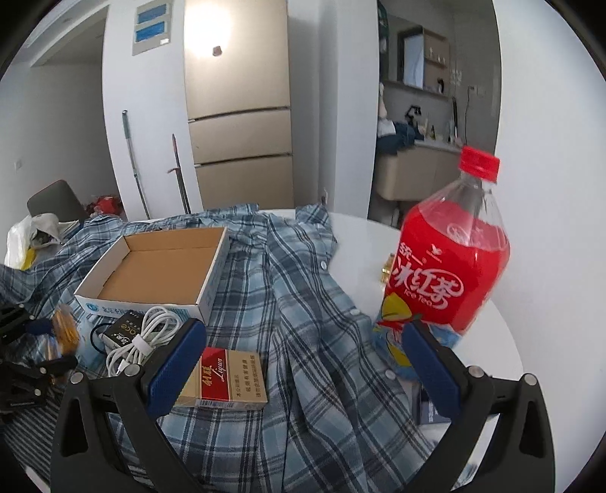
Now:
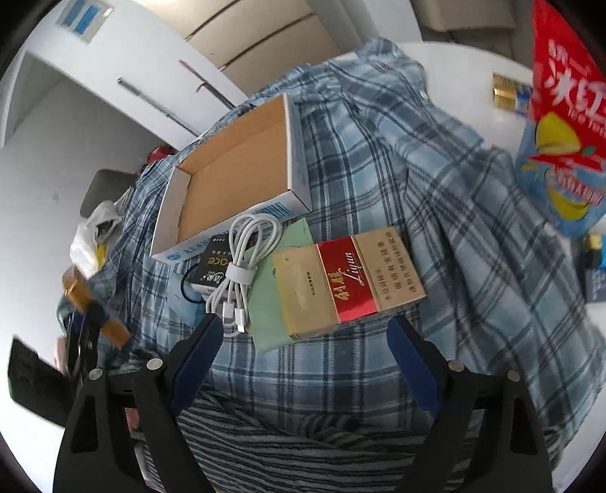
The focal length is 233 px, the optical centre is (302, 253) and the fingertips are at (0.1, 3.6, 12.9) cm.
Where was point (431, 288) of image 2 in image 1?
[273, 398]
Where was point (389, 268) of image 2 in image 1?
[245, 377]
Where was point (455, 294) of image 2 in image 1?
[290, 405]
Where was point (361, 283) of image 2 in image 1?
[222, 379]
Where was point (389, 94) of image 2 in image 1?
[293, 260]
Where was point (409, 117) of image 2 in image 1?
[298, 282]
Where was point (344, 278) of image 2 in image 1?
[212, 373]
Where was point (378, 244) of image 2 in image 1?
[242, 360]
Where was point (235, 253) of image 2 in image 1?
[143, 329]
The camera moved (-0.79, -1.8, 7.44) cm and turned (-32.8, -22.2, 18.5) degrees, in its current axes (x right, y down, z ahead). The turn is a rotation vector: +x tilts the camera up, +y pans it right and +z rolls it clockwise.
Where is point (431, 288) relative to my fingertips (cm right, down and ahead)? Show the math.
In image 1: (273, 398)
Lens distortion: too large to triangulate
Estimated depth ≈ 13.0 cm
Right of the camera ≈ 8.2 cm
Down from the camera ≈ 2.2 cm
From the fingertips = (right, down, depth) - fingertips = (8.2, 2.2, 13.0) - (0.1, 3.6, 12.9) = (8.1, -1.4, 0.1) cm
If I closed now, would that point be between the fingertips? no
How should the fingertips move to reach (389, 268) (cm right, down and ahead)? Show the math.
In image 1: (245, 377)
Lens distortion: too large to triangulate
Estimated depth ≈ 14.4 cm
Right of the camera ≈ 5.7 cm
Down from the camera ≈ 1.0 cm
From the fingertips = (right, down, depth) - fingertips = (5.7, 1.0, 14.4) - (0.1, 3.6, 12.9) = (5.6, -2.6, 1.5) cm
If I closed now, would that point be between the fingertips? no
